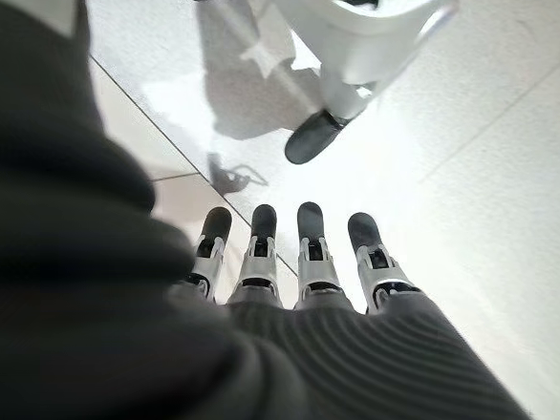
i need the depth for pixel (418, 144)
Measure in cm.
53.4
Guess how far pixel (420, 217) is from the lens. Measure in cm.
53.5
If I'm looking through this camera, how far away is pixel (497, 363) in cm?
54.7
